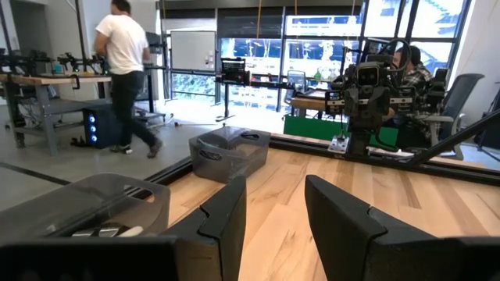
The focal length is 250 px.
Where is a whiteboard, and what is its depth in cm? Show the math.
Pixel: (193, 43)
Opposite edges: (192, 70), (193, 32)
Size in the image = sqrt((193 - 192)^2 + (70 - 32)^2) = 38 px
Physical size: about 72.3 cm
Depth = focal length * physical size / size in the image = 250 * 72.3 / 38 = 475.7 cm
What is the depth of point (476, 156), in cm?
308.5
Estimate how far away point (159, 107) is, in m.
4.738
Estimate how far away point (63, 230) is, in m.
0.340
